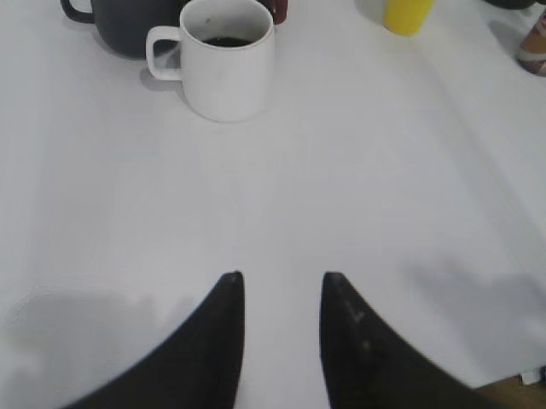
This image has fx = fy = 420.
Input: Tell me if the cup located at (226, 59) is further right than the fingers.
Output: no
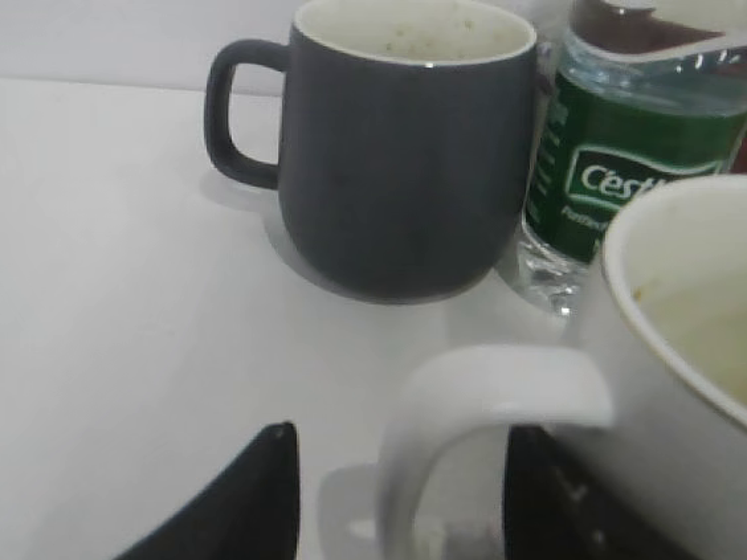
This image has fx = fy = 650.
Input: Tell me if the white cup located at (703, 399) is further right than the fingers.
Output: yes
